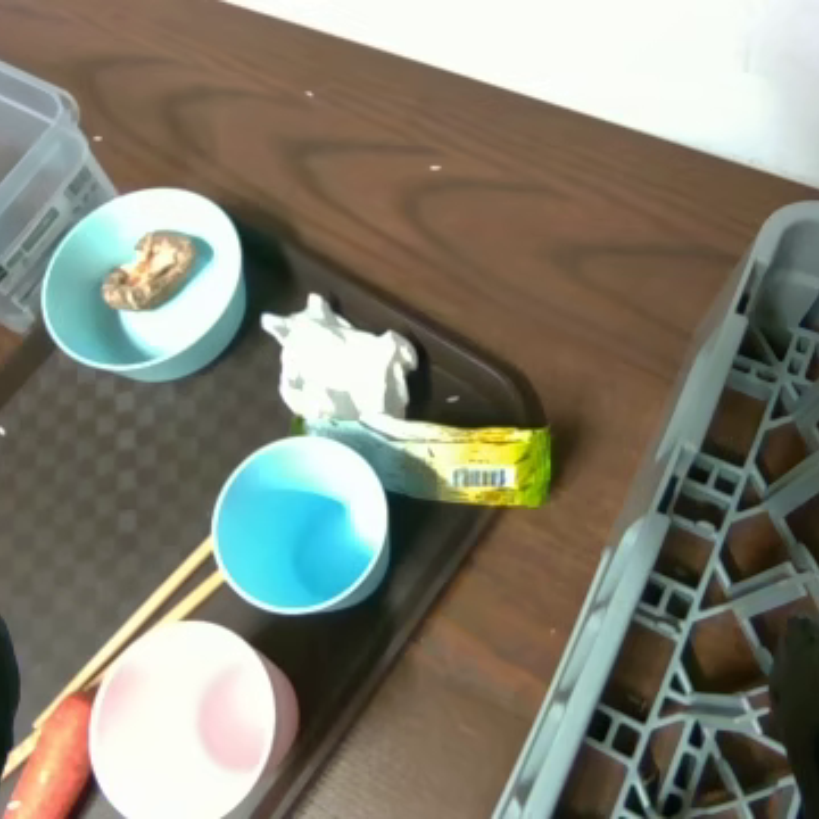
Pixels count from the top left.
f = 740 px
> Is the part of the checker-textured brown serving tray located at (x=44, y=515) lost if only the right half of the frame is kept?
yes
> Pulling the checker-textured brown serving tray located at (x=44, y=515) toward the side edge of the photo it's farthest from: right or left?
right
